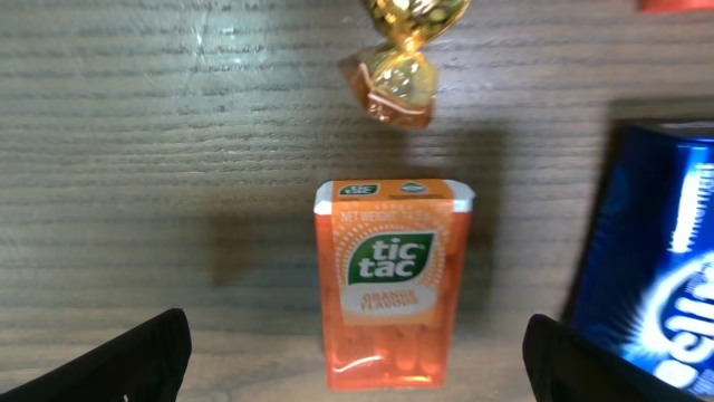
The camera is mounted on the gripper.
**Question:** Given the wrist camera frame, should the end effector be moved up or down to point directly at the orange candy box at [397, 278]? Answer in JSON.
**Answer:** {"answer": "up"}

**Question:** From the jaws, how far left or right is the gold-wrapped candy at [397, 67]? Measure in cm. No need to be exact. Answer in JSON. Positive means right.
**Answer:** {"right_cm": 1}

**Question:** how much to move the arm left or right and up or down so it lines up with the blue candy box at [658, 257]
Measure in cm. No need to be exact. Answer in JSON. Count right and down as positive.
**Answer:** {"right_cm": 7, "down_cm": -2}

**Question:** State the lateral offset of the orange candy box at [397, 278] with respect to the gripper tips. Measure in cm. No need to be exact. Answer in JSON. Positive means right.
**Answer:** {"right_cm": 1}

